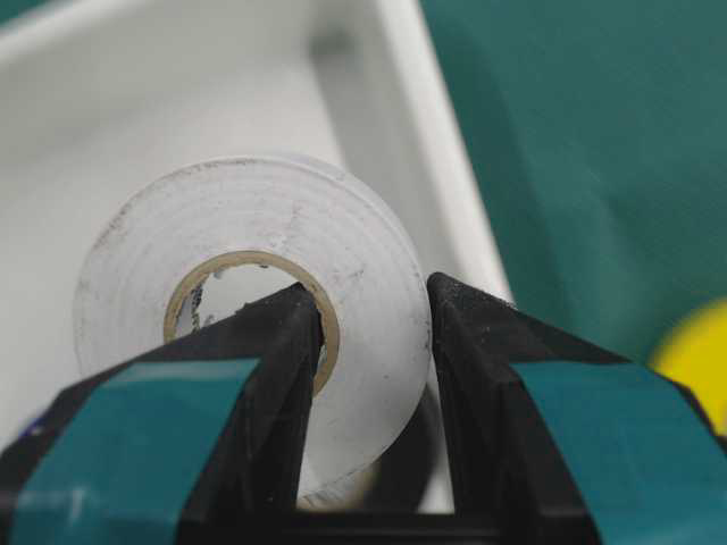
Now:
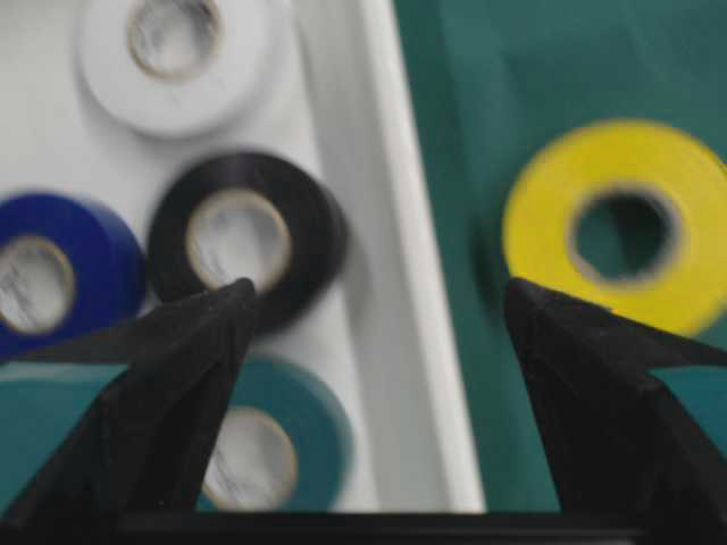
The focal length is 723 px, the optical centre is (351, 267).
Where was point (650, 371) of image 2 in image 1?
on the gripper
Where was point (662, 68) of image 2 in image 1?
out of view
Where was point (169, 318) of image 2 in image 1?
on the gripper
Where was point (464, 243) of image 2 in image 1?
hidden
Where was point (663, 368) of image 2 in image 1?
on the gripper
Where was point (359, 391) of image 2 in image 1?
out of view
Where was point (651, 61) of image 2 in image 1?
out of view
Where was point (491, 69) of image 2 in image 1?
[592, 215]
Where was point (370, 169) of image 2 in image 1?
hidden
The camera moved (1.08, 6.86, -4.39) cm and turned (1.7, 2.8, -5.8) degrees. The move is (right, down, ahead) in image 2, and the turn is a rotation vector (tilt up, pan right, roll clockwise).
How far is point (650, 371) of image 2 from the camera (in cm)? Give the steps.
Match in image 1: it moves with the camera, so can't triangulate
Depth by eye ≈ 10.2 cm
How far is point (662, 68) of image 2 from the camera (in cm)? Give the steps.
Match in image 1: out of view, so can't triangulate
Depth by eye ≈ 24.6 cm
